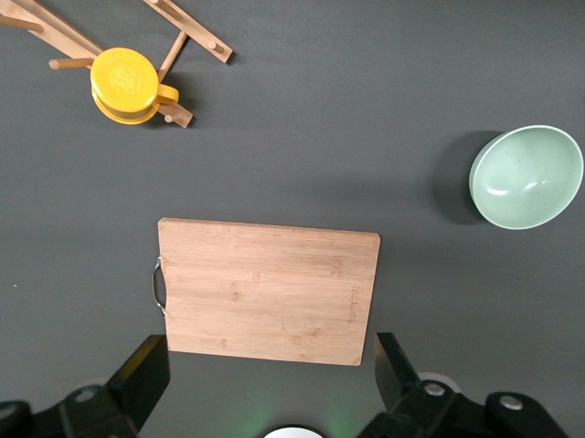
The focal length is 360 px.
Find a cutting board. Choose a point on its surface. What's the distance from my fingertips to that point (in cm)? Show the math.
Where the fingertips would meet: at (272, 356), depth: about 16.4 cm
Cutting board: at (275, 292), depth: about 55.6 cm
Ahead = object depth - fingertip depth = 55.6 - 16.4 = 39.2 cm
Right of the fingertips: about -2.0 cm
Down from the fingertips: about 4.7 cm
Distance = sqrt(ahead^2 + right^2 + down^2) = sqrt(39.2^2 + (-2.0)^2 + 4.7^2) = 39.5 cm
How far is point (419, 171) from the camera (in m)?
0.498
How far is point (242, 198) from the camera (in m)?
0.522
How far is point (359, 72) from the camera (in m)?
0.459
